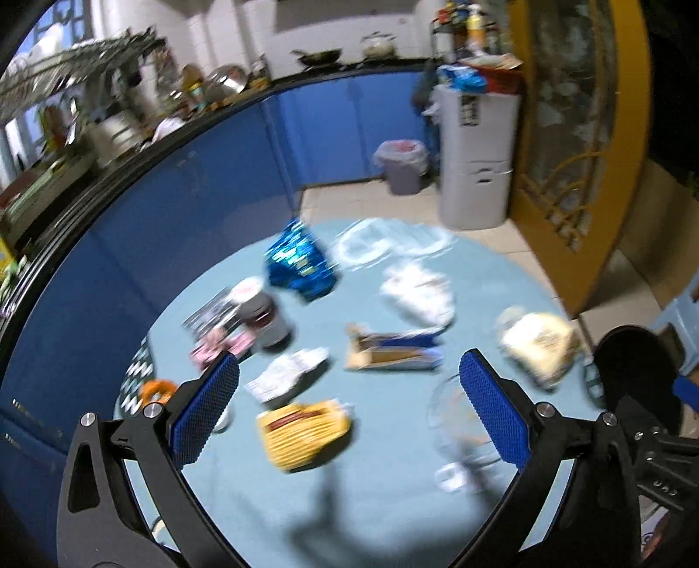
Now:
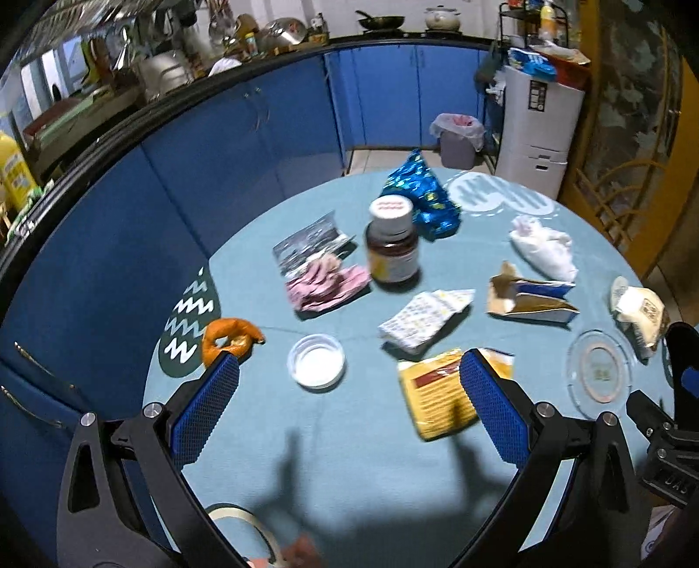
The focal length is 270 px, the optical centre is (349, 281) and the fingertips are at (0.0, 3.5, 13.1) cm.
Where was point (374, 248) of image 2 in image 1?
[246, 322]
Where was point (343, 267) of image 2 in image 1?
[232, 335]
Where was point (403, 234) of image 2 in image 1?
[259, 310]
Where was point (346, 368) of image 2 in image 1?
[232, 416]
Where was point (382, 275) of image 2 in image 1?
[257, 341]
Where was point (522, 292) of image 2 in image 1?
[378, 345]
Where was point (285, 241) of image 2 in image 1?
[195, 315]
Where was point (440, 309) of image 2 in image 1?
[294, 368]
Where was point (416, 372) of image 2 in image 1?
[266, 420]
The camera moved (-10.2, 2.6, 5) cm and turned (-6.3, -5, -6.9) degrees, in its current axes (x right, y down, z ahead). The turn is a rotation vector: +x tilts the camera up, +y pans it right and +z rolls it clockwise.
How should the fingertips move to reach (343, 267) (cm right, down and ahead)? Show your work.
Match in image 1: (232, 335)
Lens distortion: too large to triangulate
Depth by eye ≈ 25.3 cm
Right of the camera = (x - centre x) * depth / focal length = (343 - 349) * 25.3 / 270 = -0.6 cm
Down from the camera = (y - centre y) * depth / focal length = (267 - 281) * 25.3 / 270 = -1.3 cm
Offset = (right, down, depth) - fingertips = (-0.6, -1.3, 25.3) - (0.0, 3.5, 13.1) = (-0.6, -4.8, 12.2) cm
If I closed now, would that point be between the fingertips? no
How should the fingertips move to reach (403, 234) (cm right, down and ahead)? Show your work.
Match in image 1: (259, 310)
Lens distortion: small
Without the rotation = (259, 310) rotated by (6.3, 5, 6.9) degrees = (284, 271)
Parallax in x = 284 - 403 = -119 px
Pixels from centre = 284 - 349 = -65 px
Depth = (focal length * move right - pixels from centre * move ahead) / parallax = (270 * (-10.2) - (-65) * 5) / (-119) = (-2754 - (-325)) / (-119) = -2429 / (-119) = 20.4 cm
Right of the camera ≈ 4.2 cm
Down from the camera ≈ -3.6 cm
Offset = (right, down, depth) - fingertips = (4.2, -3.6, 20.4) - (0.0, 3.5, 13.1) = (4.2, -7.1, 7.3) cm
If I closed now, would that point be between the fingertips? no
